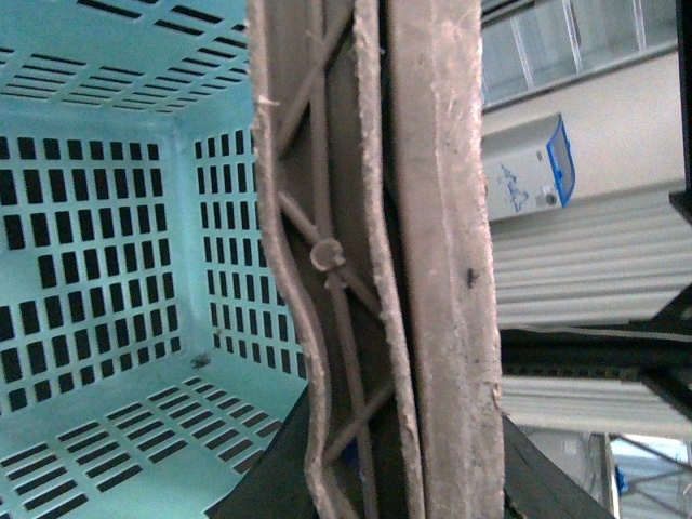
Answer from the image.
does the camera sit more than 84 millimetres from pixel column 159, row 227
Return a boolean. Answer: true
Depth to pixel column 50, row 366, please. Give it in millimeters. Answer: 139
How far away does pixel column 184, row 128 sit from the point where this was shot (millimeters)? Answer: 163
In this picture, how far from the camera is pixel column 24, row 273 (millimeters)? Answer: 131
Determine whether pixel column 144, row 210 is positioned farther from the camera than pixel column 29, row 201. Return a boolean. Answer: true
